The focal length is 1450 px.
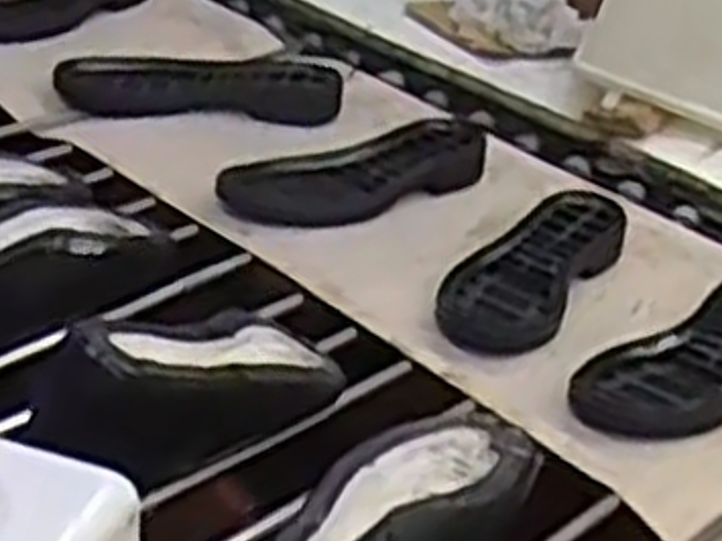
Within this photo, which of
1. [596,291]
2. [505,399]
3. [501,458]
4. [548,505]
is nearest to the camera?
[501,458]

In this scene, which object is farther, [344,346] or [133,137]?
[133,137]

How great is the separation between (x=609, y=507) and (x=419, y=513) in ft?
0.626

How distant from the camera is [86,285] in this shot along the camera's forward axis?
981 millimetres

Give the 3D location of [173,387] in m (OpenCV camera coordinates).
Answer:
(-0.104, 0.065, 0.800)

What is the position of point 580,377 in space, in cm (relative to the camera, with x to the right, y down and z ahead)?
(14.8, 7.2, 99.9)

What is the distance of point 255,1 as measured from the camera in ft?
5.209

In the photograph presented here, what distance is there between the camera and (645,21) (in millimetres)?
1323

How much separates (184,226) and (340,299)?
15.5 cm

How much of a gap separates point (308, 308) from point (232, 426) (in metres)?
0.209

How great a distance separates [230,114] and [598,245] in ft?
1.209

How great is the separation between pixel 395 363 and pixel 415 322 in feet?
0.173

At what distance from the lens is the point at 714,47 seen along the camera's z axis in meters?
1.315

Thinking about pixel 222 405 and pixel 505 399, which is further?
pixel 505 399

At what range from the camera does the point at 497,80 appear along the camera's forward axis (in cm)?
144.3

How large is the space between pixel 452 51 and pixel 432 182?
0.283 meters

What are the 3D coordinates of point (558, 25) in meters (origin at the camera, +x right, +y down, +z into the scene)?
(0.202, -0.252, 1.507)

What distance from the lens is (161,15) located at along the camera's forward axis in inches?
58.64

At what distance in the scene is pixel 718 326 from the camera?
1064 mm

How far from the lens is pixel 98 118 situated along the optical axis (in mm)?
1277

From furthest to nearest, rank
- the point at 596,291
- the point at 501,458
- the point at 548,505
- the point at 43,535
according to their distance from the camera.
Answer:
the point at 596,291
the point at 548,505
the point at 501,458
the point at 43,535

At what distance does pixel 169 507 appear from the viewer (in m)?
0.857
